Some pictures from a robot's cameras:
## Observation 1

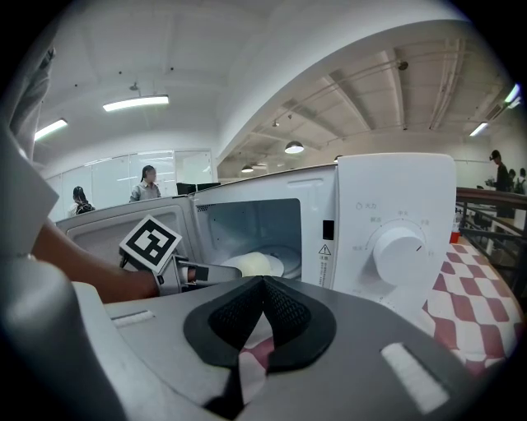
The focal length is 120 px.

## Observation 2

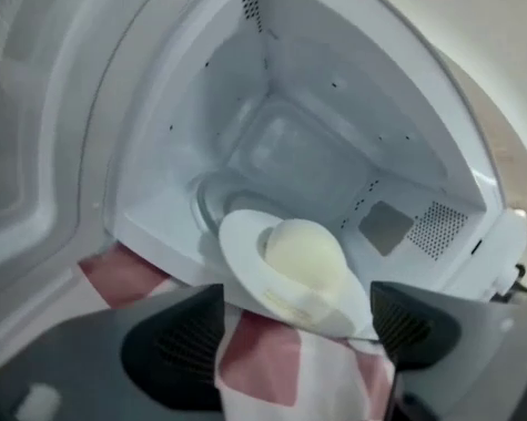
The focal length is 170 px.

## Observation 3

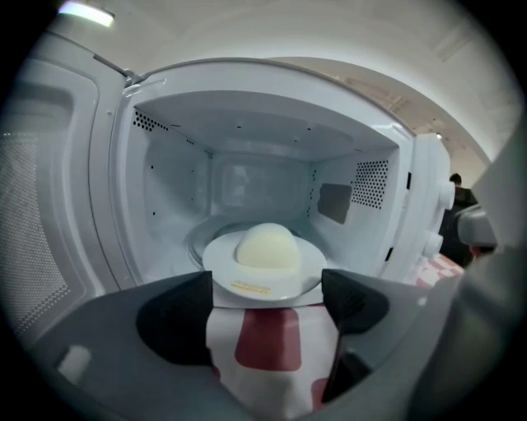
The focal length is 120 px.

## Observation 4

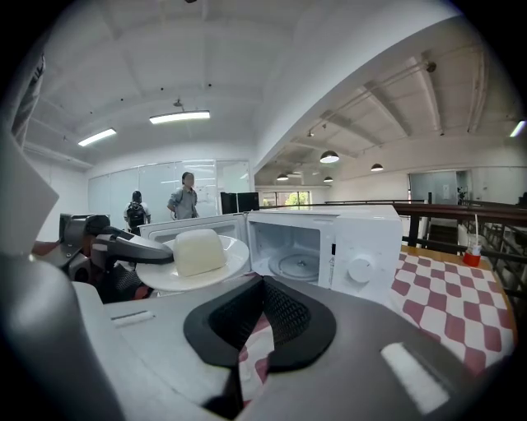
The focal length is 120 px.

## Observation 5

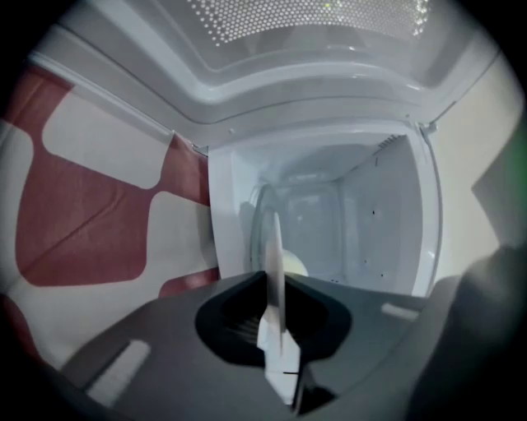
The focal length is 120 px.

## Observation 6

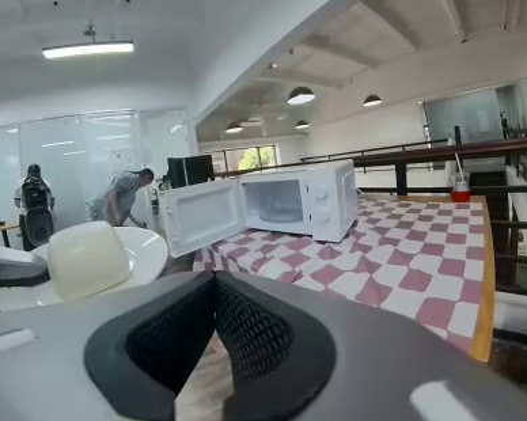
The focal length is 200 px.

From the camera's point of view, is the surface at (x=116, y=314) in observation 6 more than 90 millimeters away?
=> no
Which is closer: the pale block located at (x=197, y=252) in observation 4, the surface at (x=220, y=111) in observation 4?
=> pale block located at (x=197, y=252) in observation 4
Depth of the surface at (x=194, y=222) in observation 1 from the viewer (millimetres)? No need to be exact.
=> 315
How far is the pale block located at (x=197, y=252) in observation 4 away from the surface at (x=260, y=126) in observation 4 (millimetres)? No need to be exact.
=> 3399
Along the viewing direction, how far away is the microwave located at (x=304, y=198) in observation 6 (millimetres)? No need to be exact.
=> 754
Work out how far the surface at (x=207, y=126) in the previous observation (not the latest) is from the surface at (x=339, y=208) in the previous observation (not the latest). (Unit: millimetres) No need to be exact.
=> 357
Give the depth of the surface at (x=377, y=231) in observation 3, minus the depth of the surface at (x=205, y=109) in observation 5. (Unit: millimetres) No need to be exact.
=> 60
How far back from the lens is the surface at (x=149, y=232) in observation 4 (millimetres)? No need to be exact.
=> 297
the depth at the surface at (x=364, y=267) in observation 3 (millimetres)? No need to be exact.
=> 137
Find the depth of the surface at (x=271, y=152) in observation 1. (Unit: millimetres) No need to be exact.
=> 4996
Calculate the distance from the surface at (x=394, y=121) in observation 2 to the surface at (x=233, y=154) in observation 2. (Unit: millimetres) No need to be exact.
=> 294
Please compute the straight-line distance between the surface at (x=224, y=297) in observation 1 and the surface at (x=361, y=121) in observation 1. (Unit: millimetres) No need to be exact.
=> 5527
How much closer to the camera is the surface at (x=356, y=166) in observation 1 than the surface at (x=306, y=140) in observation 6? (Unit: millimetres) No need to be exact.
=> 5702
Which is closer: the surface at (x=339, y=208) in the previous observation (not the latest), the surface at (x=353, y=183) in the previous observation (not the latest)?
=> surface at (x=353, y=183) in the previous observation (not the latest)
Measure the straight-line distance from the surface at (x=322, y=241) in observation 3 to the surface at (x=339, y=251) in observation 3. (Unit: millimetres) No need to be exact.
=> 48
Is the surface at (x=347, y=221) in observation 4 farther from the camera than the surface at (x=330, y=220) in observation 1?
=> yes
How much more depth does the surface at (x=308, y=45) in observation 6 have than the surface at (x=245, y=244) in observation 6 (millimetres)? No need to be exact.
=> 2652
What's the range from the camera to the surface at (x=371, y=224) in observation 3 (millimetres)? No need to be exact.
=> 138
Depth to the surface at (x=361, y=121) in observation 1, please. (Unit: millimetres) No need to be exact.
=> 3024
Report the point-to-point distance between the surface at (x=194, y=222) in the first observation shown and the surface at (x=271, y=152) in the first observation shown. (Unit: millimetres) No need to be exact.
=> 5392
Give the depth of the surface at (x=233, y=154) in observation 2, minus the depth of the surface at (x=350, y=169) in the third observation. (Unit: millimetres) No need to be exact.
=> 157
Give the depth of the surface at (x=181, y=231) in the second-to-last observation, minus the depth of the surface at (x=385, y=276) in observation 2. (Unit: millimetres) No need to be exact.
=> -75
